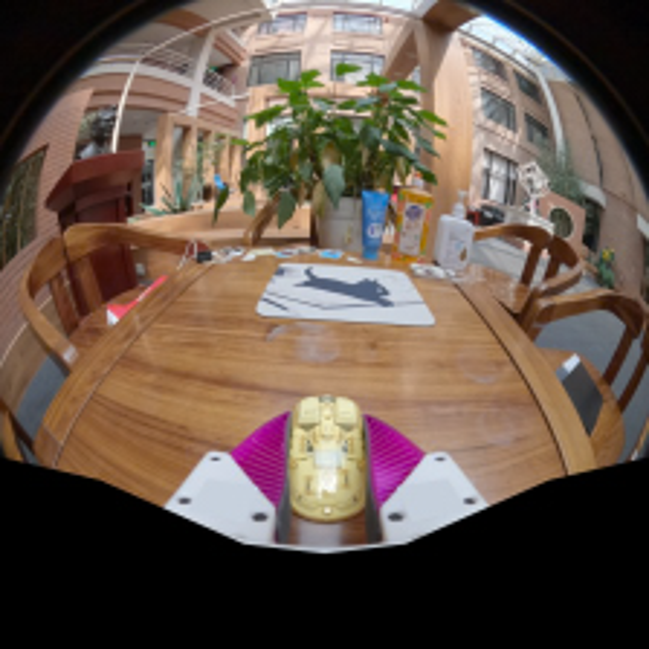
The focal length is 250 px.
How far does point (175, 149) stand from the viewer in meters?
4.12

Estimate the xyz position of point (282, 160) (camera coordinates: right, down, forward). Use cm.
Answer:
(-18.9, -72.5, 95.0)

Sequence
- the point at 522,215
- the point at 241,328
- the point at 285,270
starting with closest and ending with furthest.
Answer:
the point at 241,328 < the point at 285,270 < the point at 522,215

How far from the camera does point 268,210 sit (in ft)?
3.38

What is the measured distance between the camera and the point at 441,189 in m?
1.35

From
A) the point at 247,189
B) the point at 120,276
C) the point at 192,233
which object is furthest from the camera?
the point at 192,233

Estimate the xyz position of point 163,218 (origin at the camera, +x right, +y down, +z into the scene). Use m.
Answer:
(-1.616, -1.052, 1.996)

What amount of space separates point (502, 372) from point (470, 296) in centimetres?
21.5

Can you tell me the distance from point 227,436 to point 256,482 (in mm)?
119

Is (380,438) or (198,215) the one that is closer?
(380,438)

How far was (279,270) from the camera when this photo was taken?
0.48m

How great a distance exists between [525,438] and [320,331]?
276mm

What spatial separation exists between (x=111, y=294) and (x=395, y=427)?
5.943 ft

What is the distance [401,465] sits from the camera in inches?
3.77

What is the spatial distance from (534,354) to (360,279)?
0.34 m

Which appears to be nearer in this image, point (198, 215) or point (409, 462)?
point (409, 462)

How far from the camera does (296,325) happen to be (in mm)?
324

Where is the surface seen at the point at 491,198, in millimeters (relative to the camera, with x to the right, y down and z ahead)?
(4879, -3677, 5532)

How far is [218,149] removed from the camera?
4799mm

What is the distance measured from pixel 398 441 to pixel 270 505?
0.07 m

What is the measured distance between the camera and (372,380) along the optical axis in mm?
248

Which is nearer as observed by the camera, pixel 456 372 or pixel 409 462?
pixel 409 462

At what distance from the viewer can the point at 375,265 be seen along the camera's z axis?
0.53 m
